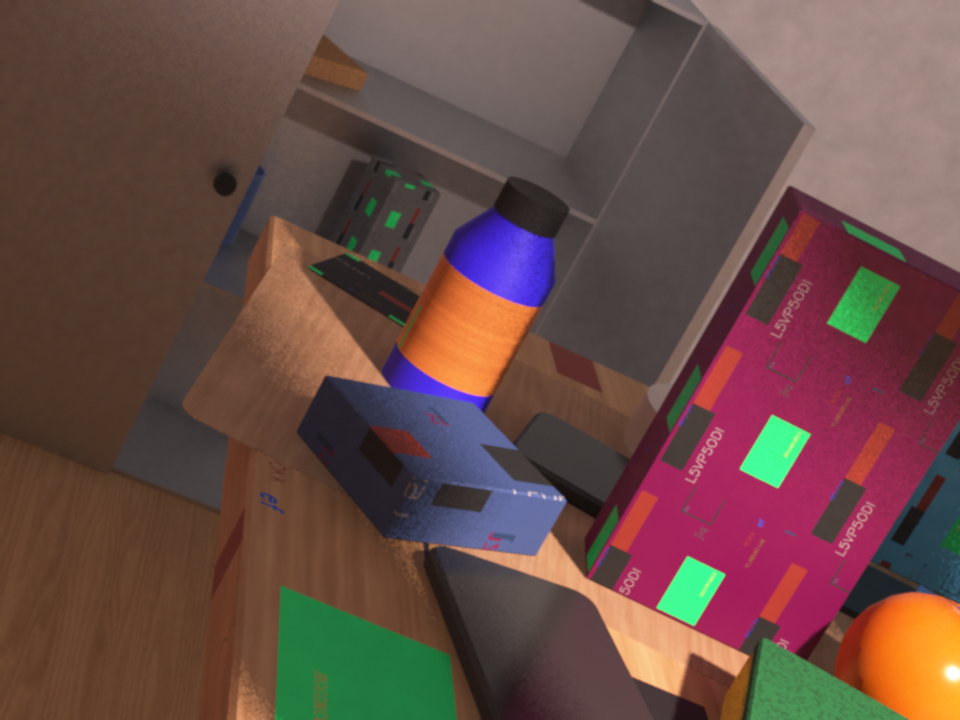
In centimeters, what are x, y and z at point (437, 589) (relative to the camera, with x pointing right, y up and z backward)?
(-1.5, -8.1, -72.0)

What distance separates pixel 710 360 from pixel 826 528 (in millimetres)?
82

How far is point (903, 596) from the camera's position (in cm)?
78.9

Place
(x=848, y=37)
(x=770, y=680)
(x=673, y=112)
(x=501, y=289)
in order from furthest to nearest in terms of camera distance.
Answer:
(x=848, y=37)
(x=673, y=112)
(x=501, y=289)
(x=770, y=680)

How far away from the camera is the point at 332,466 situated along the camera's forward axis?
0.773 meters

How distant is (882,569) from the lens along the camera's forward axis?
99.0 cm

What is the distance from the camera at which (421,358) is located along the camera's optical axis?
878 millimetres

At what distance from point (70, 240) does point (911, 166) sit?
181.0 centimetres

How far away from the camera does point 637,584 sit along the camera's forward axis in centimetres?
80.3

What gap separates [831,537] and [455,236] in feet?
0.679

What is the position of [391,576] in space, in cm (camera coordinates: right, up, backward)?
(-3.1, -7.6, -72.1)

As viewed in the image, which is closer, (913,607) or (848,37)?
(913,607)

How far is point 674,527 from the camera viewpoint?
0.794m

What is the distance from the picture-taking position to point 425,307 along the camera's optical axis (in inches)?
34.62

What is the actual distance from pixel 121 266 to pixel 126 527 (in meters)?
0.313

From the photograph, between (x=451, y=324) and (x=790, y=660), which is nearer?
(x=790, y=660)

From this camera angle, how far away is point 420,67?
2.667 meters
